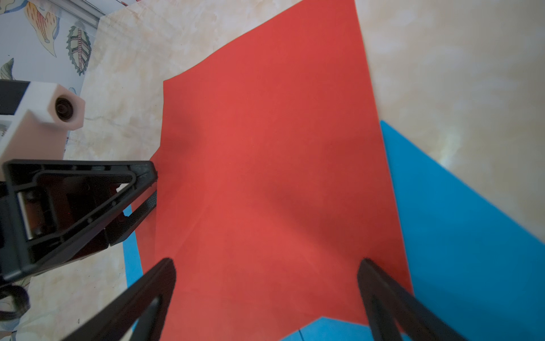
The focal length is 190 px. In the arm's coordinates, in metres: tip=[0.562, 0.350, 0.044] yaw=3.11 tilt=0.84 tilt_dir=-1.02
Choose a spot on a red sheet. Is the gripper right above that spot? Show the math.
Red sheet: pixel (277, 201)
Going straight down, the gripper lands at: (288, 263)
Gap right in the image ≈ -0.008 m
Gap up in the image ≈ 0.034 m
Image right, in the arm's axes = (cos(yaw), sin(yaw)) = (cos(3.11), sin(3.11)) = (-1.000, 0.032)
Image up, in the arm's axes = (-sin(yaw), cos(yaw)) = (-0.032, -1.000)
Move = gap right × image right + gap up × image up = -0.008 × (-1.000, 0.032) + 0.034 × (-0.032, -1.000) = (0.007, -0.034) m
New position = tip + move = (0.562, 0.350) + (0.007, -0.034) = (0.569, 0.316) m
Length of the move = √(0.007² + (-0.034)²) = 0.035 m
Lined up (within 0.02 m)? 0.035 ≥ 0.02, so no
